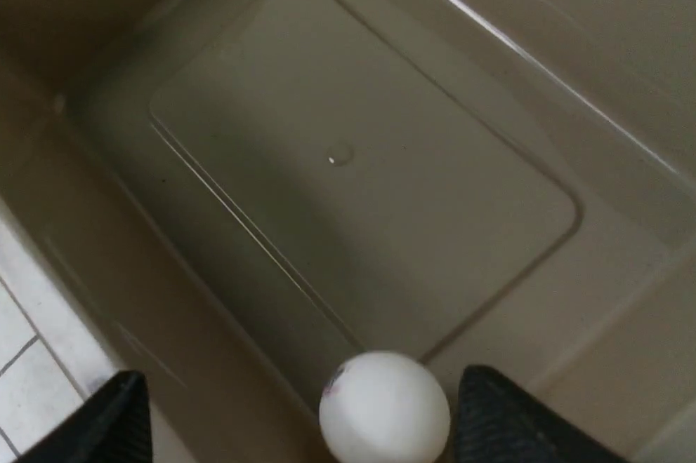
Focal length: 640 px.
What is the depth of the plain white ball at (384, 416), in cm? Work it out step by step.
True size ≈ 3.8 cm
Opposite edges: (331, 380), (439, 454)
Size in the image = √((439 − 331)² + (454 − 380)²) = 131 px
Depth = focal length × true size / size in the image = 640 × 3.8 / 131 = 18.6 cm
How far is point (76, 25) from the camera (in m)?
0.29
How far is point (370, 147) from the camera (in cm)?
26.7
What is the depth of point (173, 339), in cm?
20.2
